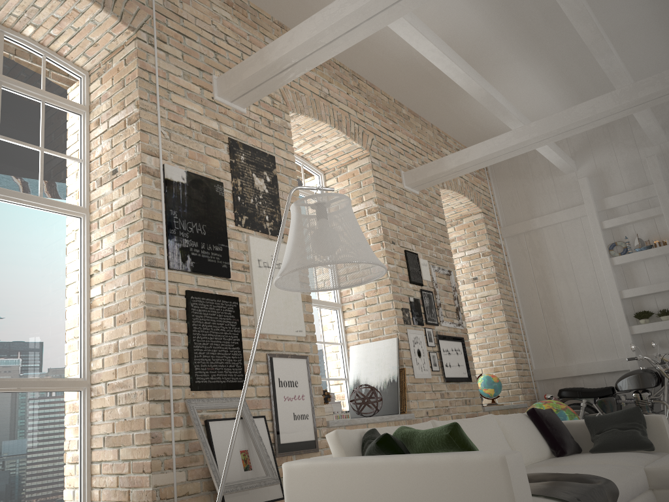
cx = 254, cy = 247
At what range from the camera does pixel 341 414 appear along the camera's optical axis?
16.4 ft

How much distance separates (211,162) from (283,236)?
0.94 meters

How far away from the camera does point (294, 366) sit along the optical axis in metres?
4.66

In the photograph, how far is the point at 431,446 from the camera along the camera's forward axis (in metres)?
2.43

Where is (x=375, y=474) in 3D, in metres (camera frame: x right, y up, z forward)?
(0.51, -0.95, 2.43)

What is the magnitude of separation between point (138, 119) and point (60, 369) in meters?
1.82

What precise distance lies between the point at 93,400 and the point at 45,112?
7.09 feet

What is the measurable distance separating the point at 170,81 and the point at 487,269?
613 cm

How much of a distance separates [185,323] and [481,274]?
622cm

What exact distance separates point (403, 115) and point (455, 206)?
6.41ft

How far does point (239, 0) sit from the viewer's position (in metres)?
5.50

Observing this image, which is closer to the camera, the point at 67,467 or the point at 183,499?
the point at 183,499

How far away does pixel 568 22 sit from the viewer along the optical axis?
21.0ft

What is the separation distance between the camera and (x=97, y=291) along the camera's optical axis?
163 inches

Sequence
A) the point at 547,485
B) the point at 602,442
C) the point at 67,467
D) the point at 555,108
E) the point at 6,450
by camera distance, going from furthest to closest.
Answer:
the point at 555,108 > the point at 602,442 > the point at 67,467 > the point at 6,450 > the point at 547,485

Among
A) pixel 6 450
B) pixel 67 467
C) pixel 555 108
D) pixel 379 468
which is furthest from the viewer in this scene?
pixel 555 108

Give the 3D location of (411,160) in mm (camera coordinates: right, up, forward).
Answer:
(2031, 1127, 7501)

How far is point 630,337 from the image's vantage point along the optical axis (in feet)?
25.7

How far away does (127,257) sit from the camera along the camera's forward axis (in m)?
3.97

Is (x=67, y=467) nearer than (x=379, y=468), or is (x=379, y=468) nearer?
(x=379, y=468)

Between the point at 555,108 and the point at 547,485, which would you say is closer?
the point at 547,485

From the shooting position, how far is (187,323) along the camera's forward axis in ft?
13.0

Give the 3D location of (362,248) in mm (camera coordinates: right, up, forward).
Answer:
(409, -3, 2192)
